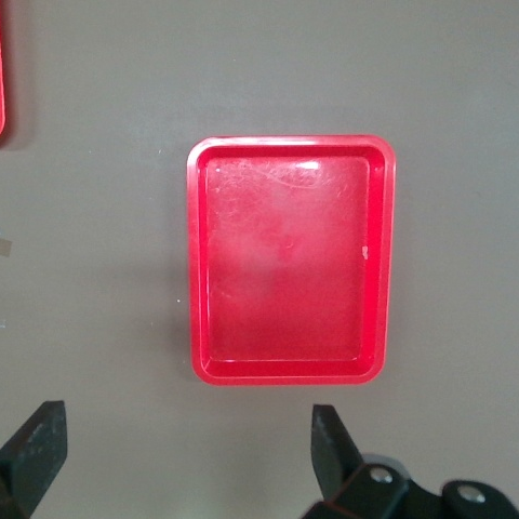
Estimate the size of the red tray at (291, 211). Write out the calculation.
Physical size ≈ 32.7 cm
Edge pixels: (291, 137), (291, 383)
Apparent size = 383 - 137 = 246 px
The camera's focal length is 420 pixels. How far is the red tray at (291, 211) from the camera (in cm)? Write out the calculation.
Depth = focal length · physical size / apparent size = 420 · 32.7 / 246 = 55.8 cm
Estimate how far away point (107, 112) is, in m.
0.548
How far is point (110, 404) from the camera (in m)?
0.615
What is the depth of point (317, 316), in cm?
58.8
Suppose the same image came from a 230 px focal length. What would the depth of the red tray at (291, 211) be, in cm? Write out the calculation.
Depth = focal length · physical size / apparent size = 230 · 32.7 / 246 = 30.6 cm
